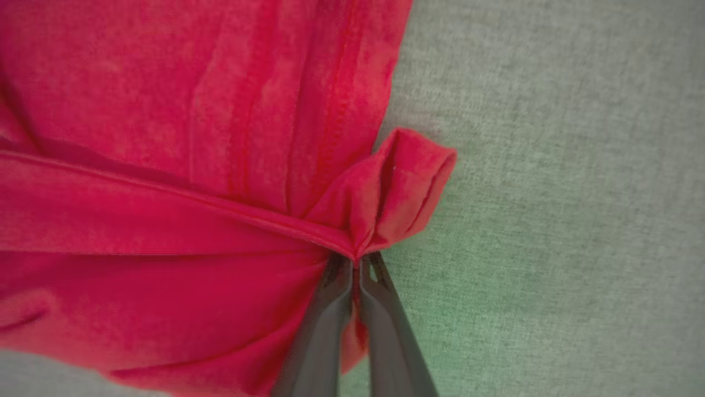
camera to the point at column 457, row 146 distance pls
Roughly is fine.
Roughly 3 in.
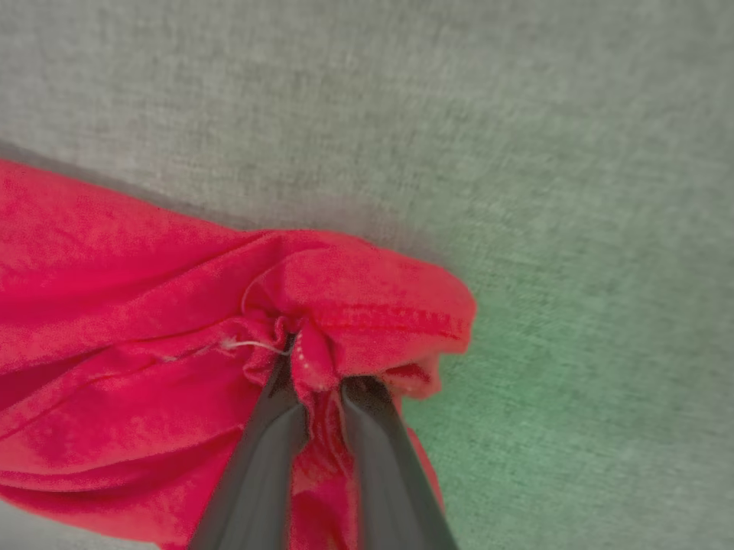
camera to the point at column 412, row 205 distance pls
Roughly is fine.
Roughly 3 in.
